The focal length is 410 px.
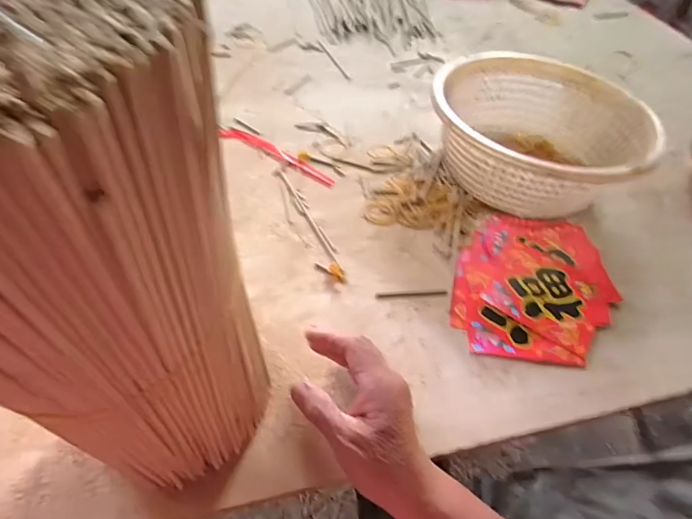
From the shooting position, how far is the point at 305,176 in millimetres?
563

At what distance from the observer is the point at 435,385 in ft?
1.262

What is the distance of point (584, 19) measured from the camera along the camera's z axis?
1.011 meters

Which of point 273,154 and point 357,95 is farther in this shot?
point 357,95

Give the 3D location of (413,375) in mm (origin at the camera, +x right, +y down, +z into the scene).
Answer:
(63, 109, 388)

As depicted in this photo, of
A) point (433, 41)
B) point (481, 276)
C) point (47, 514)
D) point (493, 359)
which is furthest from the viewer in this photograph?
point (433, 41)

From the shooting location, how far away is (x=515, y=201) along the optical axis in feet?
1.648

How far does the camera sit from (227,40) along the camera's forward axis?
79.8 centimetres

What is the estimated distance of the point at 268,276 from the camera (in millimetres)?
449

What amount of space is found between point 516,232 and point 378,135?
0.260 m

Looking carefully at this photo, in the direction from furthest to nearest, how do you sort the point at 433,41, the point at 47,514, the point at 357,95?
the point at 433,41 > the point at 357,95 > the point at 47,514

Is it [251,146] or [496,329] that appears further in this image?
[251,146]

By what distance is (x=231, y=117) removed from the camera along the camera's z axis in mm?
631

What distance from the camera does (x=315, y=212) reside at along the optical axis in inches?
20.42

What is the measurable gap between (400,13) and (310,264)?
71.3 cm

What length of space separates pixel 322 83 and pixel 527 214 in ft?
1.389

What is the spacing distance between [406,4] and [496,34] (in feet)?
0.695

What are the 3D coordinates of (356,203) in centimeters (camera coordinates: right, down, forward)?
(1.4, -7.2, 53.3)

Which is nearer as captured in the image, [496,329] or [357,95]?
[496,329]

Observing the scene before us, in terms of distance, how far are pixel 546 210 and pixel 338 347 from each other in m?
0.333

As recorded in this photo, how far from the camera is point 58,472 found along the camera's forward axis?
1.027 ft

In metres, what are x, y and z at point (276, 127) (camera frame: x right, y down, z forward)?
(-0.108, -0.203, 0.637)

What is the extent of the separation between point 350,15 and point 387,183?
1.732 feet
